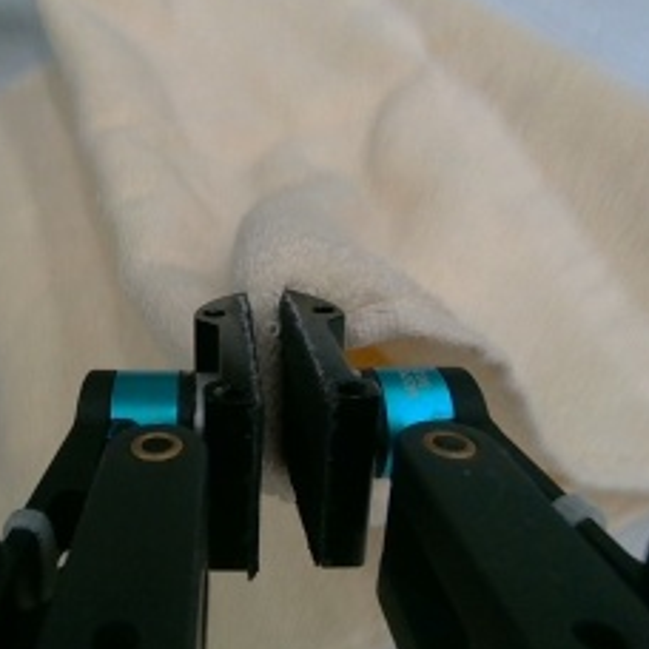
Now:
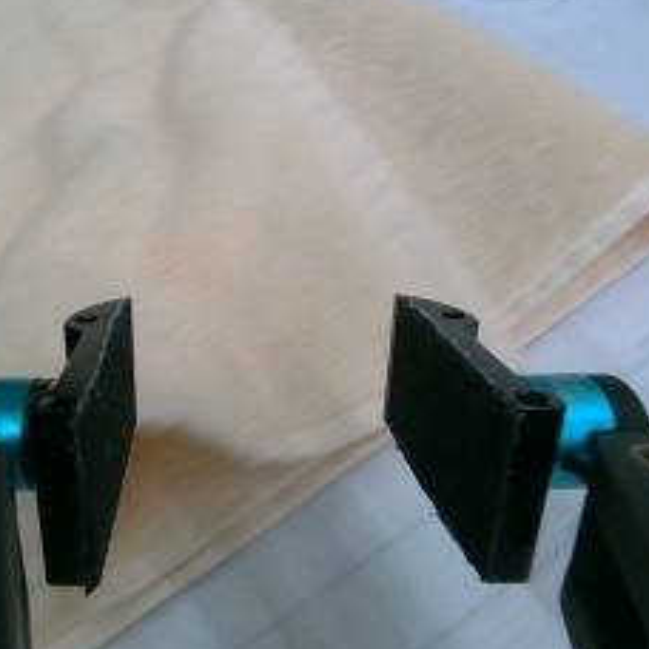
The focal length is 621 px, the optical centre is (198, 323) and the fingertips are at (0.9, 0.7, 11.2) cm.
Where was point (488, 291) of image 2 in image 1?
out of view
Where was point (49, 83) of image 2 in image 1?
[255, 137]
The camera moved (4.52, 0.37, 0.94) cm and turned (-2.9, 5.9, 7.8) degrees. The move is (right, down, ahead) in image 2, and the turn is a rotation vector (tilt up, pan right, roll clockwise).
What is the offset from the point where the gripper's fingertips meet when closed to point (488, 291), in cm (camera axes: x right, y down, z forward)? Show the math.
Match in image 1: out of view, so can't triangulate
Depth by eye: about 16.2 cm
Right of the camera = (x - centre x) * depth / focal length = (488 - 198) * 16.2 / 621 = 7.6 cm
Down from the camera = (y - centre y) * depth / focal length = (291 - 323) * 16.2 / 621 = -0.8 cm
From the fingertips = (right, down, depth) - fingertips = (7.6, -0.8, 16.2) - (0.9, 0.7, 11.2) = (6.7, -1.5, 5.0) cm
If I closed now, would that point be between the fingertips? no
